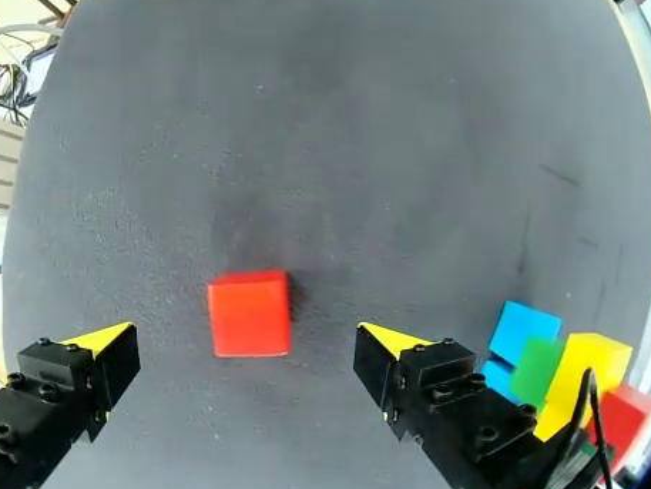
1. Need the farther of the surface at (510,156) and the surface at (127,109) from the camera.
the surface at (510,156)
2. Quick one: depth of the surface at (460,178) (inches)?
5.6 inches
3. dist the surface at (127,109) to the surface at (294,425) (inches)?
7.6 inches
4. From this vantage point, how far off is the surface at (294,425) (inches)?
5.5 inches
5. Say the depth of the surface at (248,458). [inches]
5.5 inches
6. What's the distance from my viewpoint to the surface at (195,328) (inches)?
5.2 inches
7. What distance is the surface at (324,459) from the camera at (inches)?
5.7 inches
